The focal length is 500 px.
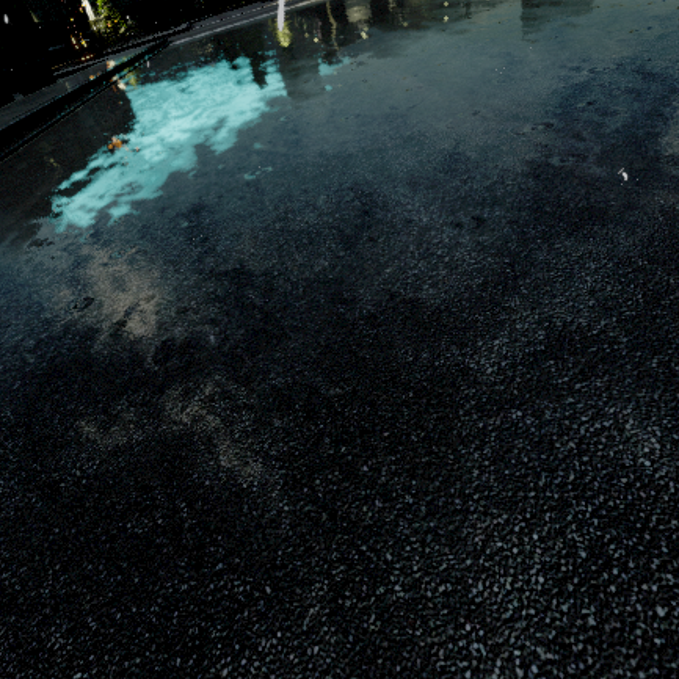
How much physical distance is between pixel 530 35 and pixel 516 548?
5876 millimetres

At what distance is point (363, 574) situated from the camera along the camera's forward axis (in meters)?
1.05

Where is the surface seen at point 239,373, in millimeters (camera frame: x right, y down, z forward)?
(-350, 121, 1723)

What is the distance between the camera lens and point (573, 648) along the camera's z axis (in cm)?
87

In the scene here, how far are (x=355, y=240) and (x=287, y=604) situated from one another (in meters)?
1.69

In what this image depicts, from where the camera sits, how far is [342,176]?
316cm

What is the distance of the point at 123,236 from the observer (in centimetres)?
322

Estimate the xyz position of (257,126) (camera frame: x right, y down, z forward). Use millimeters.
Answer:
(-813, -2099, 4974)

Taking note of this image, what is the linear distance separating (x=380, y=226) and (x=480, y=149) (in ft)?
3.24

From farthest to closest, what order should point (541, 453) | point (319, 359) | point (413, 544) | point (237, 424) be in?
point (319, 359)
point (237, 424)
point (541, 453)
point (413, 544)

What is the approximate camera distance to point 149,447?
1517mm

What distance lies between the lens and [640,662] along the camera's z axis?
83 centimetres

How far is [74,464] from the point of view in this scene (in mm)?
1529

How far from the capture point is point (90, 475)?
4.84 feet

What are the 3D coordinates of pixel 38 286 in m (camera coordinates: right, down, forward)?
(-1.75, -0.31, 2.85)

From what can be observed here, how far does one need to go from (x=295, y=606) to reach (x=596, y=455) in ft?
2.46

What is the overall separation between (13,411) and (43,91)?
58.6 feet

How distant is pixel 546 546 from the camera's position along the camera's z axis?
3.34 ft

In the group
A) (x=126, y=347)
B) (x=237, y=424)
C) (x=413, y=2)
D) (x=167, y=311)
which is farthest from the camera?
(x=413, y=2)

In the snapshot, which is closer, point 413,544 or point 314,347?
point 413,544

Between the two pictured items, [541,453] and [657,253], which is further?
[657,253]

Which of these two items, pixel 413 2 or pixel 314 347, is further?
pixel 413 2

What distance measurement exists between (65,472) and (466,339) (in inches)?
51.9
